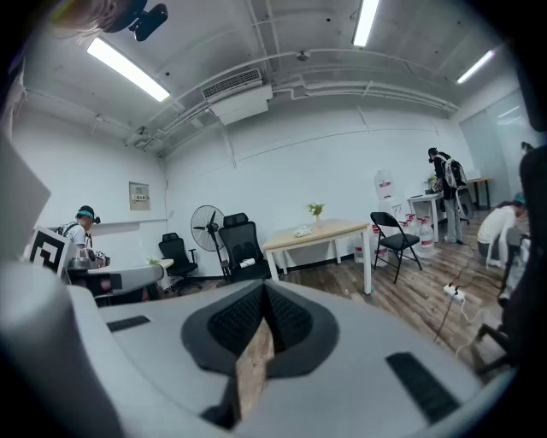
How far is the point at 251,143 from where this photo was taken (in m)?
2.113

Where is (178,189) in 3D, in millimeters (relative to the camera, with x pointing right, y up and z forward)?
(-1923, 613, 2398)

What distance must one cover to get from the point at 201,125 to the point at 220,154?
2.587 feet

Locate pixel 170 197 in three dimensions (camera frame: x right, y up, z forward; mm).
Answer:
(-2163, 465, 2440)

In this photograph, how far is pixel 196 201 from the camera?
233.0 cm

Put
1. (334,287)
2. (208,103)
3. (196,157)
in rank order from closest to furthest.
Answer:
(334,287)
(208,103)
(196,157)

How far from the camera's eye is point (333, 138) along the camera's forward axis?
1.856 m

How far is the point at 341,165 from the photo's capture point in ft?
6.101

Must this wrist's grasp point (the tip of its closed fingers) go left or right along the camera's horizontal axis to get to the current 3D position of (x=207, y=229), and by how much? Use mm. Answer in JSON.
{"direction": "left", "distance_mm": 978}

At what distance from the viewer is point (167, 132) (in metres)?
1.789

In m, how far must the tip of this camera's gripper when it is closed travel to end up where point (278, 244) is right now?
1.024

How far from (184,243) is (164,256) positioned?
484 mm

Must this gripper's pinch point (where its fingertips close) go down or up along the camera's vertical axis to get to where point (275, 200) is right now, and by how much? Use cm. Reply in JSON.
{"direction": "up", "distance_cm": 33.9}

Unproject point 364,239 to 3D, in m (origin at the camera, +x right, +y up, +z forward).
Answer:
(0.860, -0.187, 0.993)

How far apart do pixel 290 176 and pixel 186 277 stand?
265.9 cm

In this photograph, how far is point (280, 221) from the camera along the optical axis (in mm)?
2084

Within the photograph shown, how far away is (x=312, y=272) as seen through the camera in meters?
1.861

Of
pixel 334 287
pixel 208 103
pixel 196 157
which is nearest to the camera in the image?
pixel 334 287

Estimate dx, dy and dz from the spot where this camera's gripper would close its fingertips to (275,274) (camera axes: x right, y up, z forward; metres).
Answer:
(0.075, -0.474, 1.050)

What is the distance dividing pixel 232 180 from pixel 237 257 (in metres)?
1.346

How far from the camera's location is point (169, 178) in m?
2.434

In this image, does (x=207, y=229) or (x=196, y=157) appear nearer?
(x=207, y=229)

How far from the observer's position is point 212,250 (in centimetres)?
201.2

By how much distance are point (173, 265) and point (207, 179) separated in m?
1.811

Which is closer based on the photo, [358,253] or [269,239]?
[269,239]

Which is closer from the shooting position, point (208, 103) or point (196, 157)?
point (208, 103)

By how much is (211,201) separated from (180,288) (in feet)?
5.832
